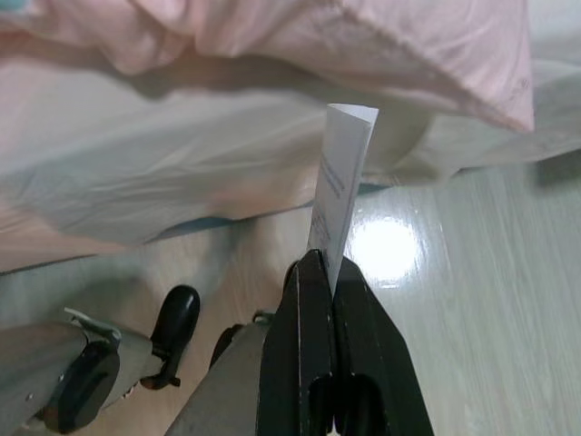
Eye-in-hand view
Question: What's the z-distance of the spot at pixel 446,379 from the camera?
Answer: 65.1 centimetres

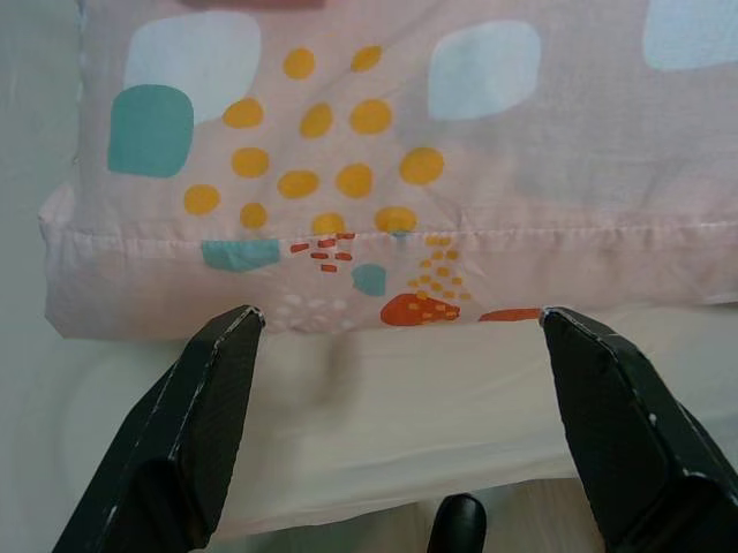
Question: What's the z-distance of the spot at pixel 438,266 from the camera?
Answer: 20.1 centimetres

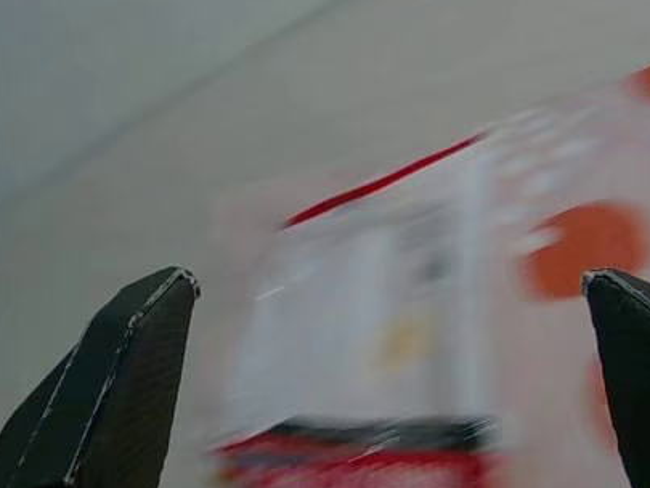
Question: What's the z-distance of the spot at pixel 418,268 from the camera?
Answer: 28.1 centimetres

